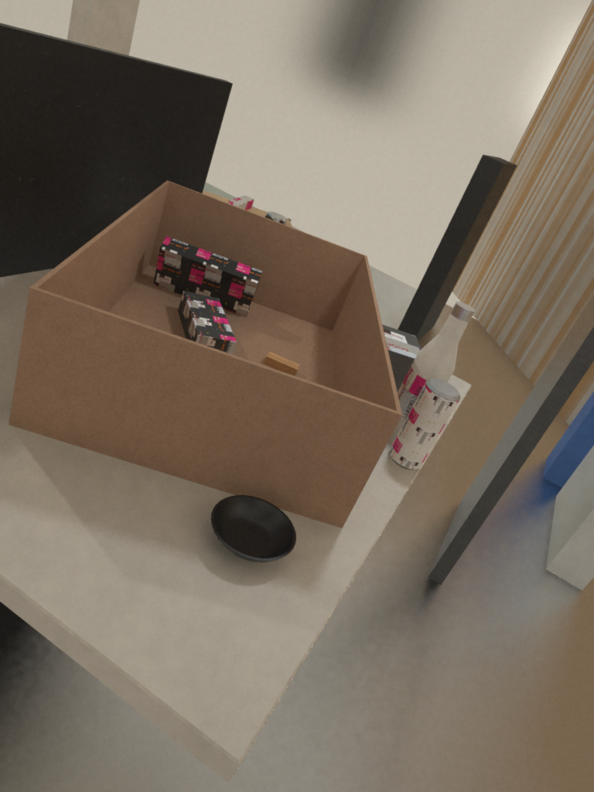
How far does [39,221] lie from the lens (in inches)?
40.57

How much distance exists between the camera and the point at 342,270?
3.876 ft

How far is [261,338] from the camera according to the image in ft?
3.578

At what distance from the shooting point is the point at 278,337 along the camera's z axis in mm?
1120

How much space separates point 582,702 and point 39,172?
2.107 meters

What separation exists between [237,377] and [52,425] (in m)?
0.219

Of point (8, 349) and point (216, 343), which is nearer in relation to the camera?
point (8, 349)

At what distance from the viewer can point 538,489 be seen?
3023 millimetres

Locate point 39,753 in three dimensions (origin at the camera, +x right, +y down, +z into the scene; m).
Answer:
(-0.537, 0.747, 1.263)

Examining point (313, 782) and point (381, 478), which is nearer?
point (381, 478)

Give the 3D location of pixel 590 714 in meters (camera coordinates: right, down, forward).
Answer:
(0.920, 0.997, 1.896)

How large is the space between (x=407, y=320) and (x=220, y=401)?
3.529m

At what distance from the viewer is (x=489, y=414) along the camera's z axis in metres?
3.604

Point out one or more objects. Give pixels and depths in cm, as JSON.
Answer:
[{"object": "can", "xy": [424, 424], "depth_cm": 85.3}]

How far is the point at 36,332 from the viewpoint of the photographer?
0.617m

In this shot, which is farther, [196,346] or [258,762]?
[258,762]

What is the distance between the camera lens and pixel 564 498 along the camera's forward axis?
2.838 meters

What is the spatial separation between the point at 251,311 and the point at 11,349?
19.29 inches
